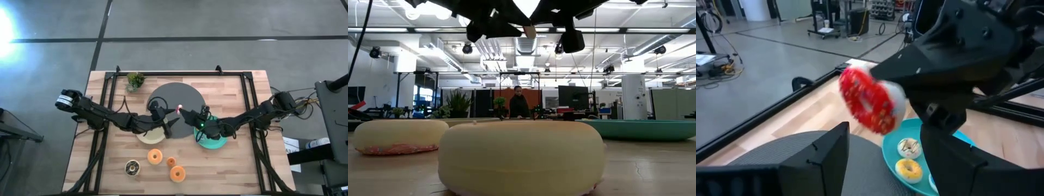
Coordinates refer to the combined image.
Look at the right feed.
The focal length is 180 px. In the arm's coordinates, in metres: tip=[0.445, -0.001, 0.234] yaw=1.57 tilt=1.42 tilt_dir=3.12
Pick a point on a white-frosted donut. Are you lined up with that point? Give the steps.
White-frosted donut: at (909, 147)
Going straight down, the gripper lands at: (887, 130)
Gap right in the image ≈ 0.086 m
Gap up in the image ≈ 0.184 m (measured in the arm's xy plane; from this camera angle, the point appears below the landing spot)
Image right, in the arm's axes = (cos(yaw), sin(yaw)) = (cos(1.57), sin(1.57)) = (0.001, 1.000)
Image up, in the arm's axes = (-sin(yaw), cos(yaw)) = (-1.000, 0.001)
Move = gap right · image right + gap up · image up = 0.086 · (0.001, 1.000) + 0.184 · (-1.000, 0.001) = (-0.184, 0.086) m
Goal = tip + move = (0.445, -0.001) + (-0.184, 0.086) = (0.261, 0.085) m
Length of the move = √((-0.184)² + 0.086²) = 0.203 m
Lined up (within 0.02 m)? 0.203 ≥ 0.02, so no
